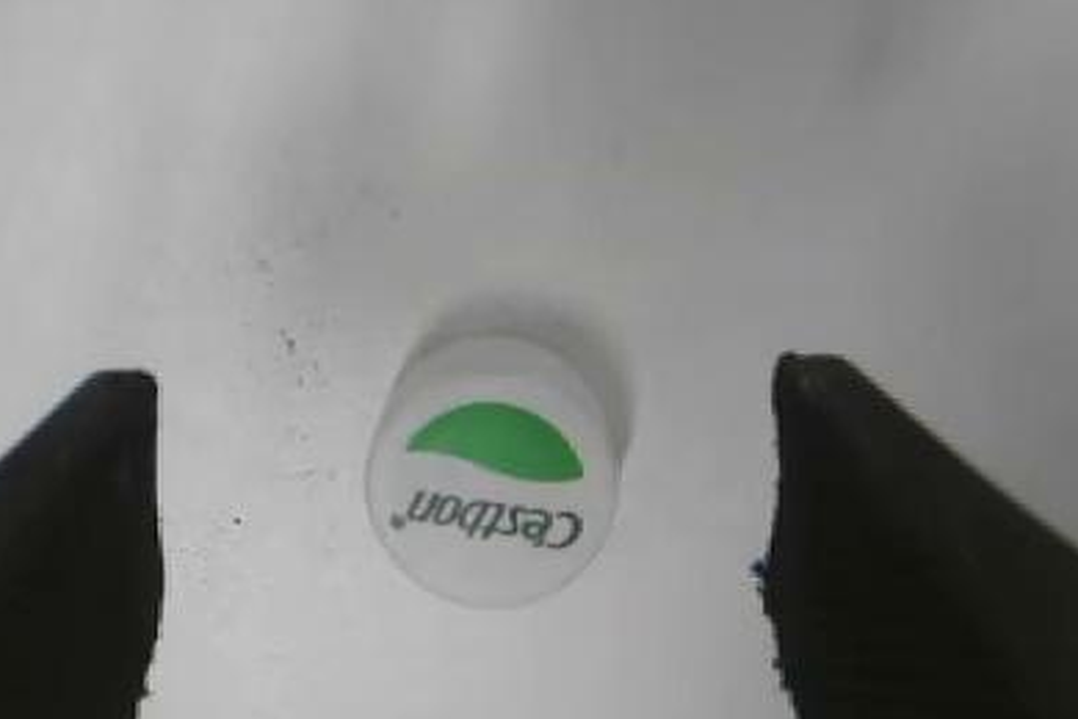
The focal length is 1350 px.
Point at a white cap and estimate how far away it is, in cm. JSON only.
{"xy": [493, 465], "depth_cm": 16.3}
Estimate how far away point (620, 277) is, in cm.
17.2
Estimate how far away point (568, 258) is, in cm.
17.2
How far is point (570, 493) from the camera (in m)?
0.163
